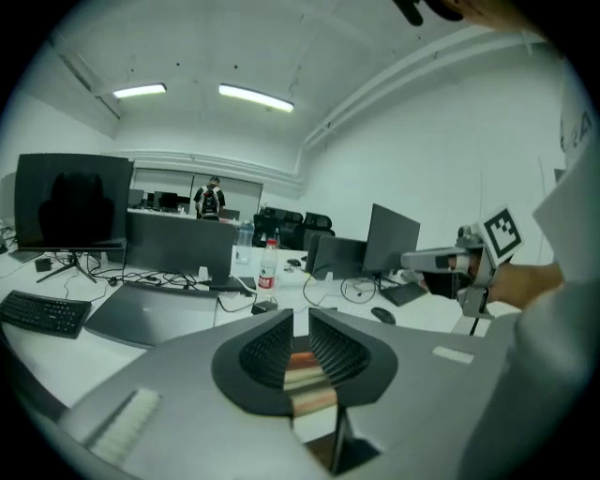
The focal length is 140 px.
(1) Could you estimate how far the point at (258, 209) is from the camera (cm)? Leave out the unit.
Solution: 359.0
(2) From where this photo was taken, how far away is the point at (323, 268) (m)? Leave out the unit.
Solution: 0.728
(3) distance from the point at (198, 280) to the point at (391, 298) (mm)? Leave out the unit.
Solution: 885
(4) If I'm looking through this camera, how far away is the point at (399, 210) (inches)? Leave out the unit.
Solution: 53.5
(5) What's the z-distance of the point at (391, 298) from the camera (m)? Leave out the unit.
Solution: 0.595
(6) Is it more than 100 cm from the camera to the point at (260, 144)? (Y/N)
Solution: Y
